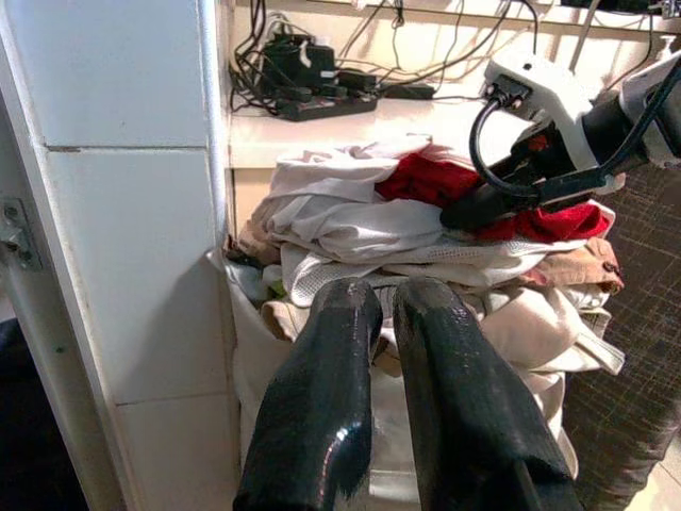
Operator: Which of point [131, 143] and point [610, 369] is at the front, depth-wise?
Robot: Point [131, 143].
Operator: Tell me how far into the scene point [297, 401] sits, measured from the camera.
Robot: 6.1 centimetres or so.
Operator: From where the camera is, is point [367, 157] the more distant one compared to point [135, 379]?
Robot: No.
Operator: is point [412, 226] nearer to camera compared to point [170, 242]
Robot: Yes.
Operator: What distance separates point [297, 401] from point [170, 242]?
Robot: 36.2 centimetres or so.
